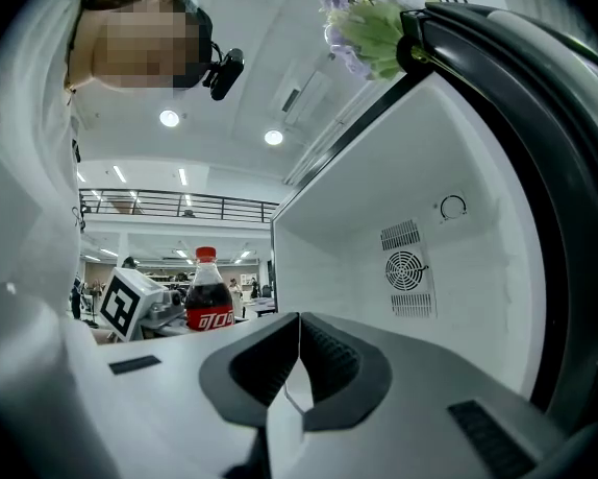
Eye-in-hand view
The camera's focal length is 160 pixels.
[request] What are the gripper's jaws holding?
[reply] Nothing, they are empty
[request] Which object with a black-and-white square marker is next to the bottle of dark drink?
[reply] A white block-like device
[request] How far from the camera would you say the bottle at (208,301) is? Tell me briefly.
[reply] In camera coordinates, the bottle at (208,301) has a depth of 171 mm.
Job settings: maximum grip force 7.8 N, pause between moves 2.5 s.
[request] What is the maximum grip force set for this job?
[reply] The maximum grip force is set to 7.8 N.
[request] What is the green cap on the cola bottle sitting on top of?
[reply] The cap on the cola bottle is red, not green, and it sits on the bottle's neck.
